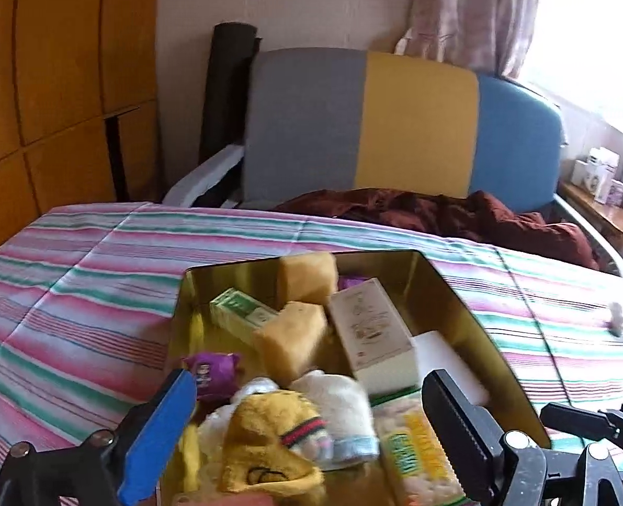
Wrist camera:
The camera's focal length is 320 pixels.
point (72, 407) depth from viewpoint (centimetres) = 21
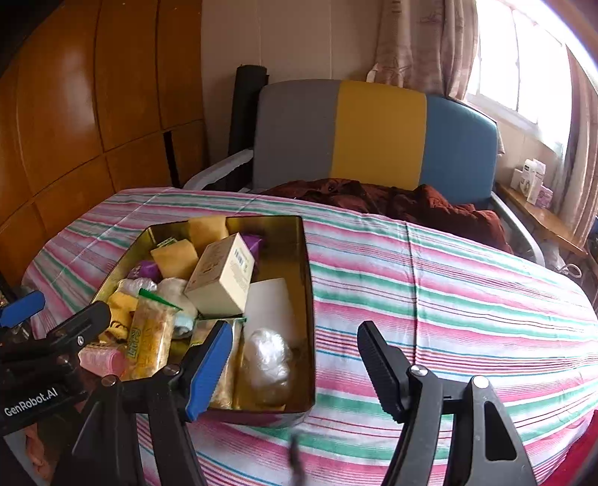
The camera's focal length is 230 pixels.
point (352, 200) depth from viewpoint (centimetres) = 68
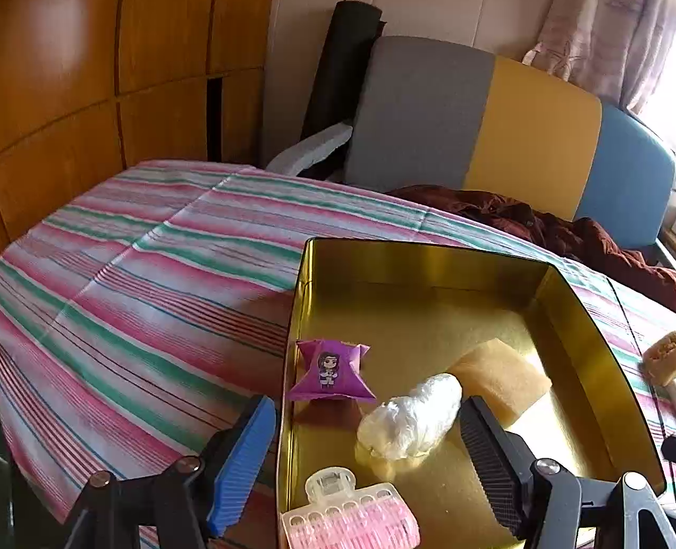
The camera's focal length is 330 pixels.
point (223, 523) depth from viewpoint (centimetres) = 6
